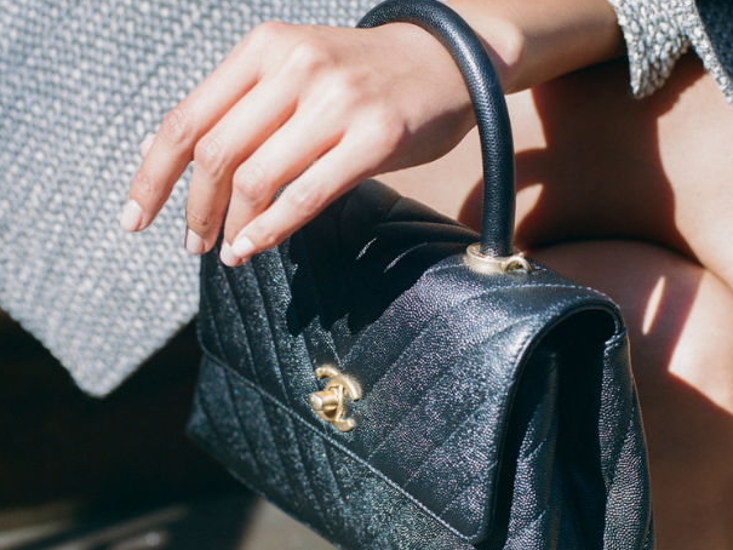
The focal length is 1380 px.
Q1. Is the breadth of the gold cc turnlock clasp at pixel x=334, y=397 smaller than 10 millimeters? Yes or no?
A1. No

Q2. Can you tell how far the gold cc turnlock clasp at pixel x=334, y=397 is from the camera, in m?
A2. I'd say 0.541 meters.

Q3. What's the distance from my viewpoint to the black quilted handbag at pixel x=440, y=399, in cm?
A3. Somewhere near 50.4 centimeters.

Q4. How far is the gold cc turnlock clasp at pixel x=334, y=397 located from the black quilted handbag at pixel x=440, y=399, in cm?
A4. My estimate is 5.5 centimeters.

